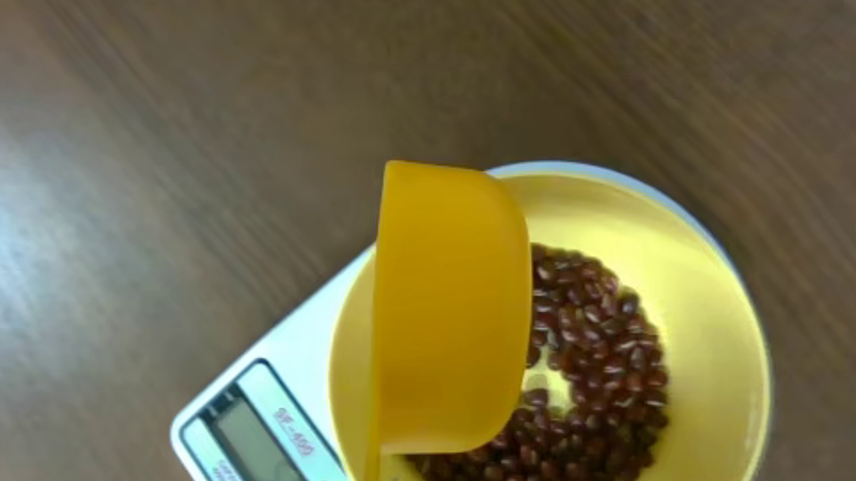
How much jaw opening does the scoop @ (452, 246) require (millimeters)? approximately 28 millimeters
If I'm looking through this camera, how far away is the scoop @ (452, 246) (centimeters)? approximately 10.5 centimeters
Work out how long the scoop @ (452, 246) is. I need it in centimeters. approximately 5.5 centimeters
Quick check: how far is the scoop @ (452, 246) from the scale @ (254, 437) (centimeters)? approximately 16.8 centimeters
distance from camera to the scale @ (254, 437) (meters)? approximately 0.243 meters
